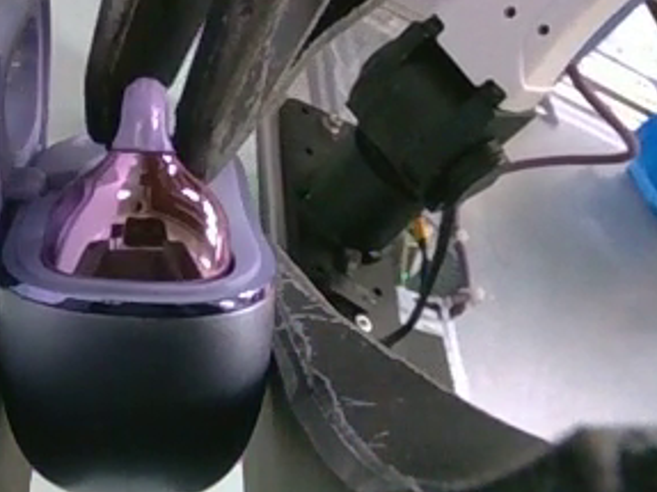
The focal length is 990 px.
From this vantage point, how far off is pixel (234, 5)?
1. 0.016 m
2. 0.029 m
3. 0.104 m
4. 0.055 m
3

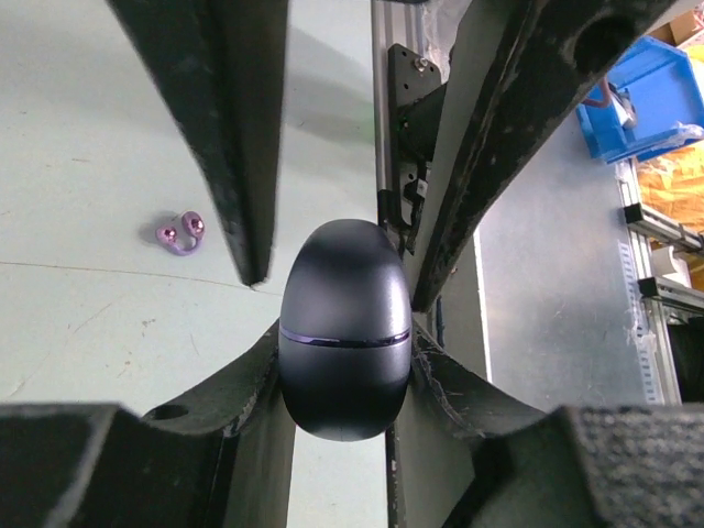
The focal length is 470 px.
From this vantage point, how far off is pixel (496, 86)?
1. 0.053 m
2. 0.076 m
2

